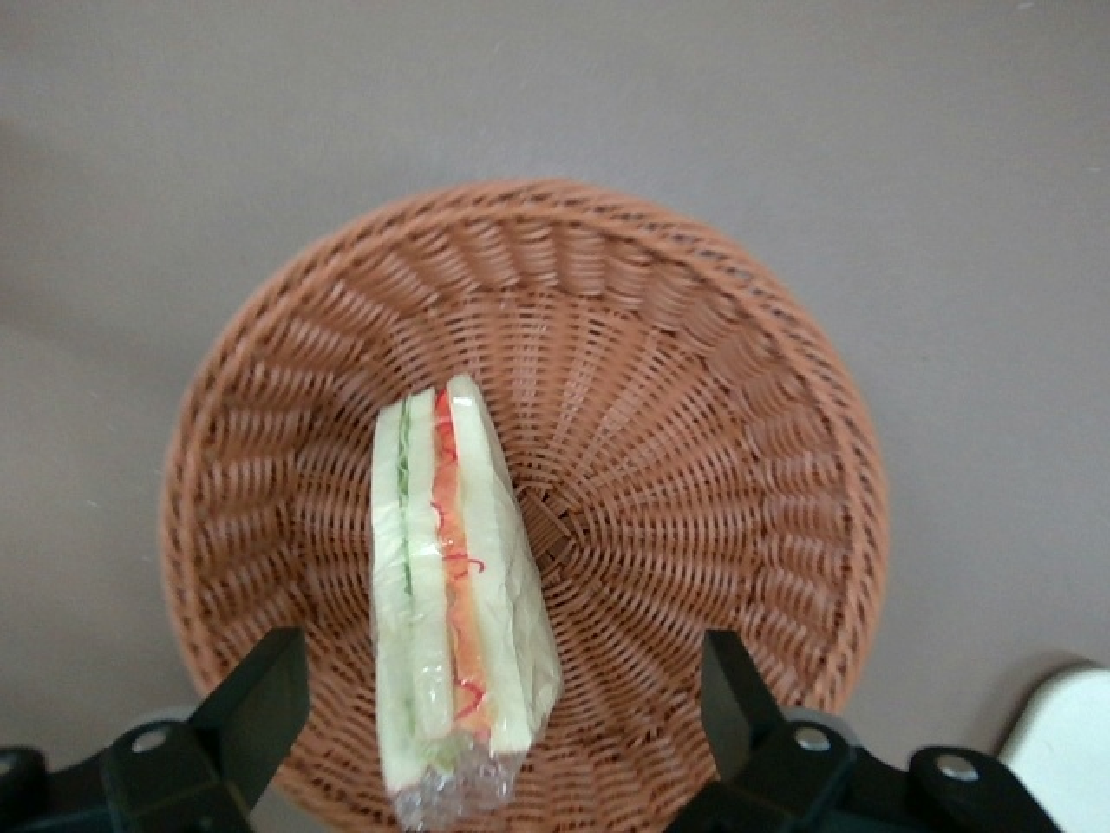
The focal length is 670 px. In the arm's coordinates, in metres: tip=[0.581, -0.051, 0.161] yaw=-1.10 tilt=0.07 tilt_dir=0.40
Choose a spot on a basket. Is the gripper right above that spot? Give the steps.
Basket: pixel (696, 436)
Going straight down, the gripper lands at: (526, 534)
Offset right in the image ≈ 0.076 m
Offset up in the image ≈ 0.032 m
Image right, in the arm's axes = (cos(yaw), sin(yaw)) = (cos(-1.10), sin(-1.10)) = (0.454, -0.891)
Image up, in the arm's axes = (-sin(yaw), cos(yaw)) = (0.891, 0.454)
Move = offset right × image right + offset up × image up = 0.076 × (0.454, -0.891) + 0.032 × (0.891, 0.454) = (0.063, -0.053) m
Target = tip + move = (0.581, -0.051) + (0.063, -0.053) = (0.644, -0.104) m
Length of the move = √(0.063² + (-0.053)²) = 0.082 m
Lined up (within 0.02 m)? 0.082 ≥ 0.02, so no
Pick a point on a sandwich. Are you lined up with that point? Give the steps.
Sandwich: pixel (457, 597)
Going straight down, the gripper lands at: (526, 534)
Offset right in the image ≈ -0.024 m
Offset up in the image ≈ -0.014 m
Image right, in the arm's axes = (cos(yaw), sin(yaw)) = (cos(-1.10), sin(-1.10)) = (0.454, -0.891)
Image up, in the arm's axes = (-sin(yaw), cos(yaw)) = (0.891, 0.454)
Move = offset right × image right + offset up × image up = -0.024 × (0.454, -0.891) + (-0.014) × (0.891, 0.454) = (-0.023, 0.015) m
Target = tip + move = (0.581, -0.051) + (-0.023, 0.015) = (0.558, -0.036) m
Length of the move = √((-0.023)² + 0.015²) = 0.027 m
Lined up (within 0.02 m)? 0.027 ≥ 0.02, so no
